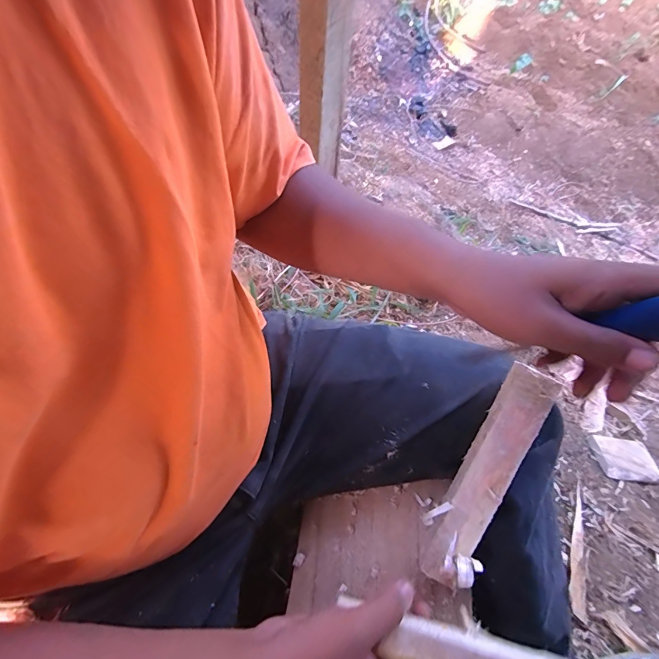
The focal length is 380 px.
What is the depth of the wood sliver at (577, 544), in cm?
69.7
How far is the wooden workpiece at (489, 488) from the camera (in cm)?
37.7
